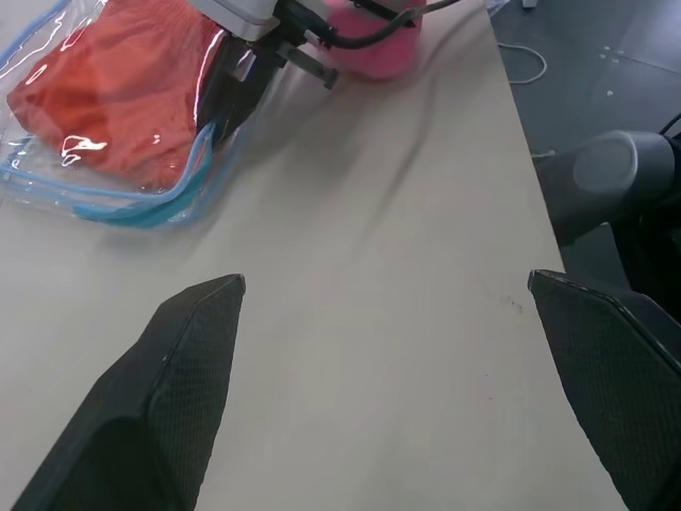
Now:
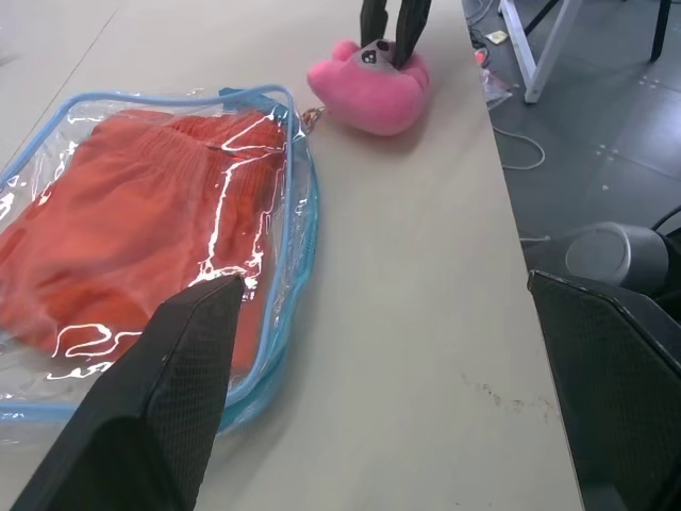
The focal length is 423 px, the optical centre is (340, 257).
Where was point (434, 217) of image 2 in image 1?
[446, 145]
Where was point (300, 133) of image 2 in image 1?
hidden
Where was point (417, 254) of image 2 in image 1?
[433, 183]
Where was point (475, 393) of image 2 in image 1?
[497, 304]
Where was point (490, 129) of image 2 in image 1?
[493, 48]
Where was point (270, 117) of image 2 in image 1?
hidden
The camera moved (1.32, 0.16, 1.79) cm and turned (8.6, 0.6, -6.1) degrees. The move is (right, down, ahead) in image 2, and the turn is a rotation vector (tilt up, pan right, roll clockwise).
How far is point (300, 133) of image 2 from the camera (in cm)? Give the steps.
Same point in image 1: hidden, so can't triangulate
Depth by eye ≈ 30.8 cm
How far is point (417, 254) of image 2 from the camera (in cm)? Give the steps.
Same point in image 1: (433, 183)
Lens distortion: small
With the camera's turn undone = (433, 183) rotated by (-8.6, -0.6, 6.1) degrees = (431, 257)
Disparity in x = 431 − 417 = 14 px
Pixels from centre = 431 − 340 = 91 px
Depth = (focal length × move right − pixels from centre × move ahead) ÷ disparity = (423 × 1.32 − 91 × 1.79) ÷ 14 = (558.36 − 162.89) ÷ 14 = 395.47 ÷ 14 = 28.2 cm
